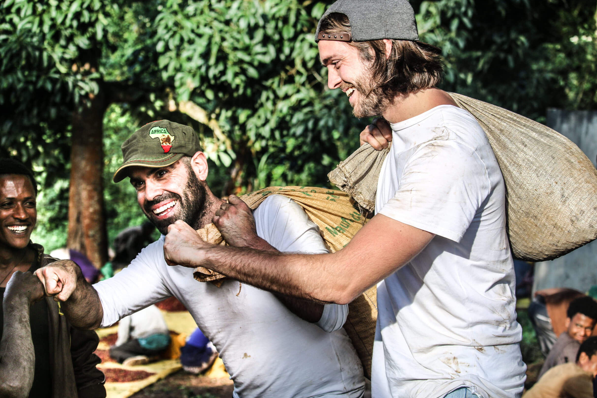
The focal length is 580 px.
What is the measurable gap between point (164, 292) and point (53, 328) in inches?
23.3

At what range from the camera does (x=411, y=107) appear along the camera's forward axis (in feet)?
5.74

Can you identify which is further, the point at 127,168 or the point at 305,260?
the point at 127,168

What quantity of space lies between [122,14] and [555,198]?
986 centimetres

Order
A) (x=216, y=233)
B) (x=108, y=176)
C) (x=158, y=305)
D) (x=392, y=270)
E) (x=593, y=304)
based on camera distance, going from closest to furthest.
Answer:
(x=392, y=270) → (x=216, y=233) → (x=593, y=304) → (x=158, y=305) → (x=108, y=176)

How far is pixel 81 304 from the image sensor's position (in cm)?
222

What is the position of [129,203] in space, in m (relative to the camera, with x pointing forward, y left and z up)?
(13.56, 3.96, -0.10)

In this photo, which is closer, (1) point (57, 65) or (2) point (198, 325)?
(2) point (198, 325)

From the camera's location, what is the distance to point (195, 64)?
17.9 feet

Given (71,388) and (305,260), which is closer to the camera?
(305,260)

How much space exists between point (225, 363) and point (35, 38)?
14.9 feet

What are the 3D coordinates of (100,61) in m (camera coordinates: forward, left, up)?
(7.03, 2.39, 1.66)

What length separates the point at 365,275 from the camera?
153 cm

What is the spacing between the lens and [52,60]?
5785 millimetres

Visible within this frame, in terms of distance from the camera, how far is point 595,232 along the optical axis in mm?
1693

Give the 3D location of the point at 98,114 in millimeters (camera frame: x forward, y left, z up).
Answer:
(7274, 2501, 1058)

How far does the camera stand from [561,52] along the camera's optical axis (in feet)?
33.6

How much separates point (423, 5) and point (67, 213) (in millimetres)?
8960

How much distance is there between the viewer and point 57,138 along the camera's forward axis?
7.18 m

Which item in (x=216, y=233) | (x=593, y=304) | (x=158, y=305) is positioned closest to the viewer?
(x=216, y=233)

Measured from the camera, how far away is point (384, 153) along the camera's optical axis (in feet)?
7.18

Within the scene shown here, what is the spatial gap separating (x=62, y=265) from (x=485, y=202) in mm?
1568

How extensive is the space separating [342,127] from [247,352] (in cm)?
320
